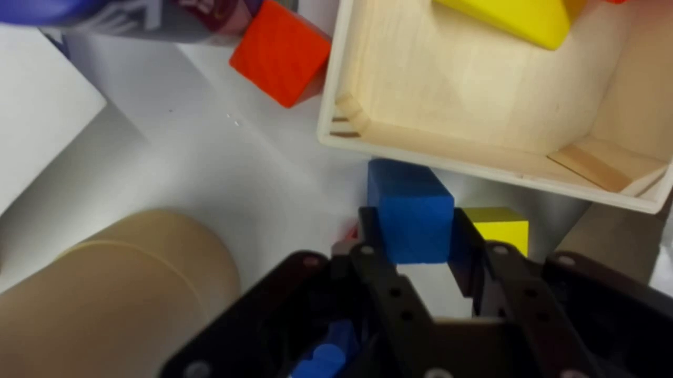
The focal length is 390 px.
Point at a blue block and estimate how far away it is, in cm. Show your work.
Location: (416, 237)
Opposite edges: (377, 212), (454, 212)
Apparent span = 454 − 377 = 77 px
Real span ≈ 3.0 cm
Distance = focal length × real span / apparent span = 390 × 3.0 / 77 = 15.2 cm
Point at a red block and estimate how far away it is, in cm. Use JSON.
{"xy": [282, 52], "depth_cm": 13.7}
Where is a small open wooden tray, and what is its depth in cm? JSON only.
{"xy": [473, 169], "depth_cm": 14.4}
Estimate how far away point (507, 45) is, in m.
0.180
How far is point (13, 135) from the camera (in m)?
0.170
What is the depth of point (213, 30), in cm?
12.1
